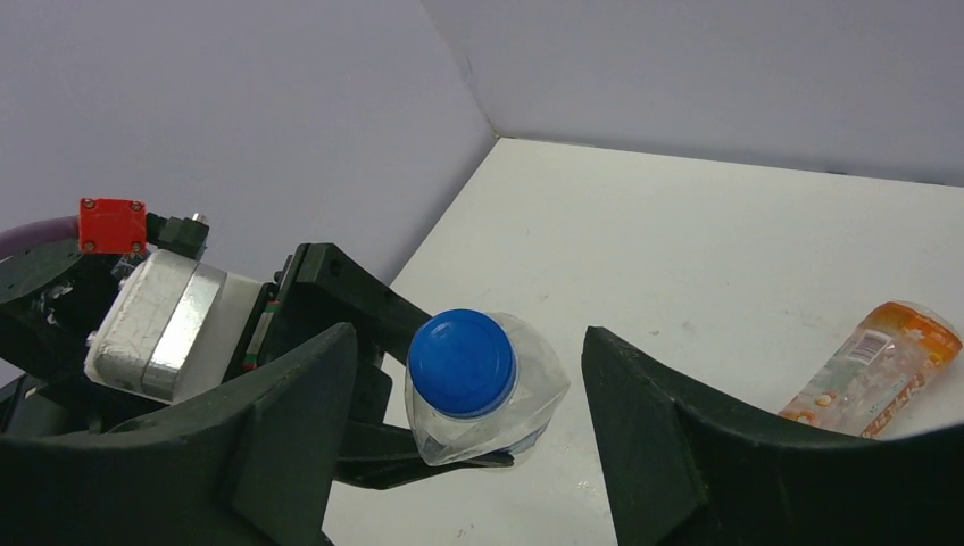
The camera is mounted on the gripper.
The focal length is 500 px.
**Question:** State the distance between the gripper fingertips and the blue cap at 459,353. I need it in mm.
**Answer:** 9 mm.

